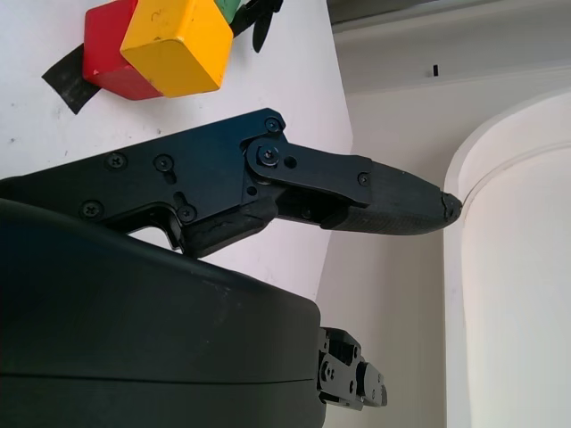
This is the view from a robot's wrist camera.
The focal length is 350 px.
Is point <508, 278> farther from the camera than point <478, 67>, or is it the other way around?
point <478, 67>
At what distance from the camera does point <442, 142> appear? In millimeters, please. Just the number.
1165
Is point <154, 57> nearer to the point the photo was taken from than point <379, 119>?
Yes
